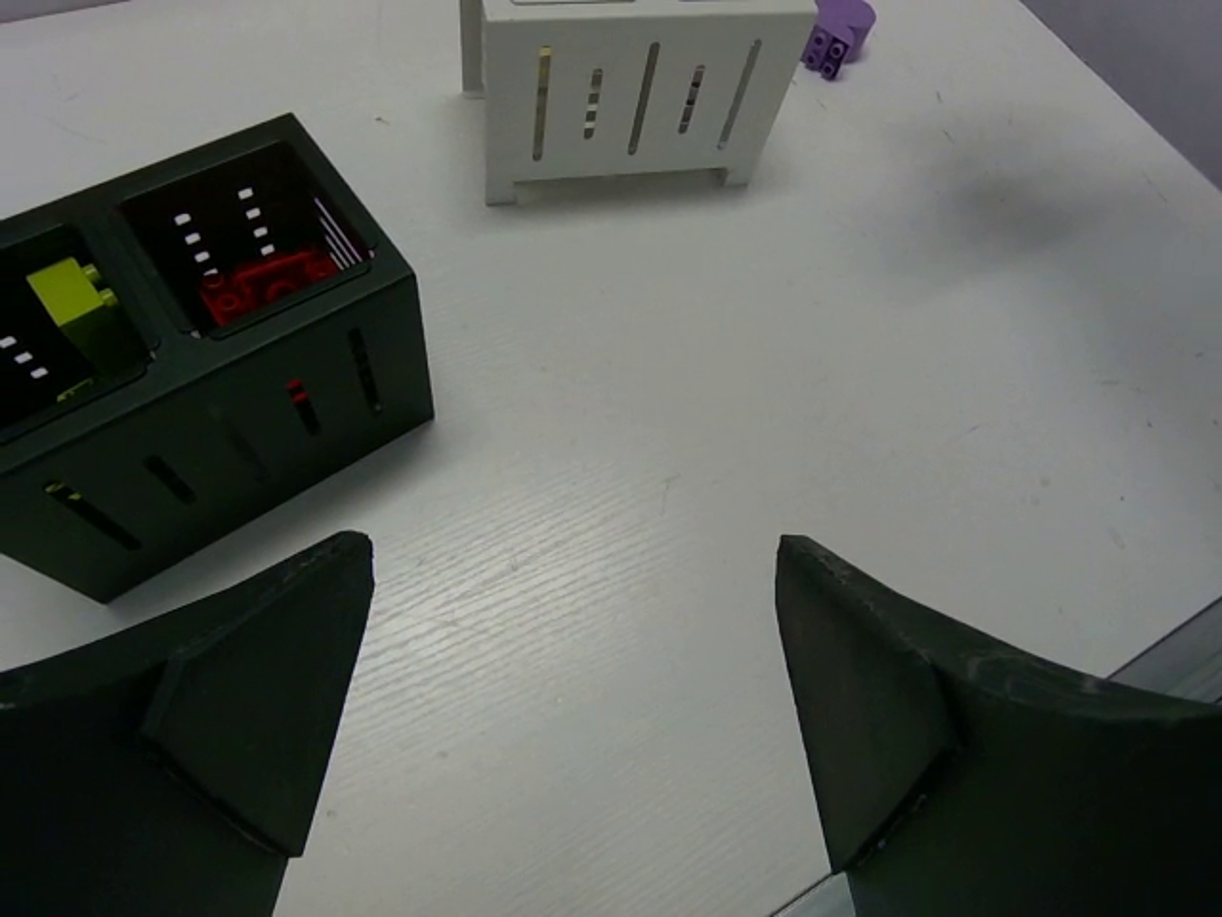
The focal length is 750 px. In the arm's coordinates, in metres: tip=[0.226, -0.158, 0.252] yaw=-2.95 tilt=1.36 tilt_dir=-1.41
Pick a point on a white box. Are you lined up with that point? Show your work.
White box: pixel (596, 86)
Spot straight below the gripper: (510, 727)
Error right in the picture ≈ 0.025 m
Error up in the picture ≈ 0.339 m
Picture right, in the arm's axes = (cos(yaw), sin(yaw)) = (cos(-2.95), sin(-2.95)) = (-0.982, -0.190)
Picture up, in the arm's axes = (-sin(yaw), cos(yaw)) = (0.190, -0.982)
Move = error right * picture right + error up * picture up = 0.025 * (-0.982, -0.190) + 0.339 * (0.190, -0.982) = (0.040, -0.338) m
Goal = tip + move = (0.226, -0.158) + (0.040, -0.338) = (0.266, -0.496) m
Distance to move = sqrt(0.040^2 + (-0.338)^2) = 0.340 m
Lined up (within 0.02 m)? 0.340 >= 0.02, so no
